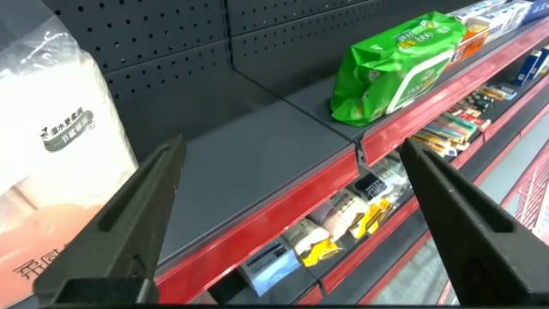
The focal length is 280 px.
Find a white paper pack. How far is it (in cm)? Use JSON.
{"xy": [51, 163], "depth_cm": 20.4}
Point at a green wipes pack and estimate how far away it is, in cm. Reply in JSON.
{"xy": [399, 59], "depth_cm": 32.2}
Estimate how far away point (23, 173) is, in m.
0.195
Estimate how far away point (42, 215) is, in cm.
21.9
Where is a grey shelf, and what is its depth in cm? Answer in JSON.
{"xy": [240, 163], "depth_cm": 34.9}
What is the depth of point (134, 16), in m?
0.416
